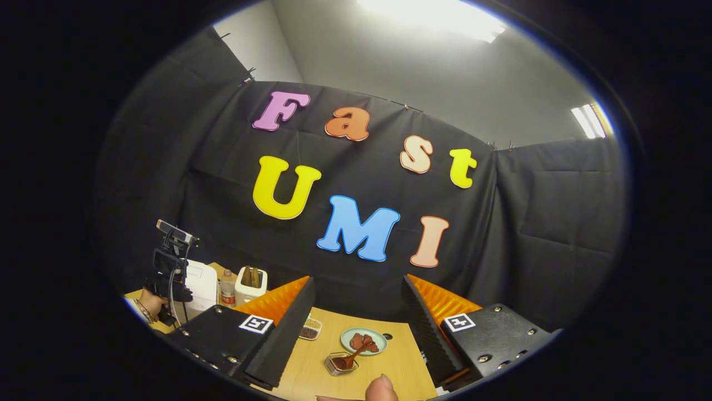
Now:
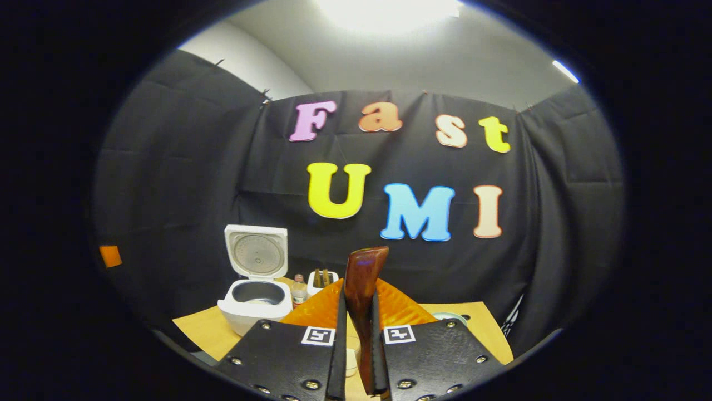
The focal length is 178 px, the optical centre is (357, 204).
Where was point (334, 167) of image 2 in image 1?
[285, 165]
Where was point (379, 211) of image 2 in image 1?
[320, 220]
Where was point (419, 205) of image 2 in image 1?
[361, 222]
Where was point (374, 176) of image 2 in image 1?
[323, 184]
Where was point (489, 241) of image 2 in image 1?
[423, 270]
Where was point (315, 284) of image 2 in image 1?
[243, 281]
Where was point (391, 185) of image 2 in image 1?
[338, 196]
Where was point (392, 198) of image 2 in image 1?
[336, 210]
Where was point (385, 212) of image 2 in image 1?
[326, 222]
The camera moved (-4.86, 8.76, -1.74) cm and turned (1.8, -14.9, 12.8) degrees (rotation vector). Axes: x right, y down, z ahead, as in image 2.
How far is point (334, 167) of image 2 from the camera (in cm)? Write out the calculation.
Same point in image 1: (285, 165)
Lens distortion: too large to triangulate
Depth by eye: about 88.8 cm
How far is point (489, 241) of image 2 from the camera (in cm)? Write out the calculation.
Same point in image 1: (423, 270)
Lens distortion: too large to triangulate
Depth by eye: about 72.0 cm
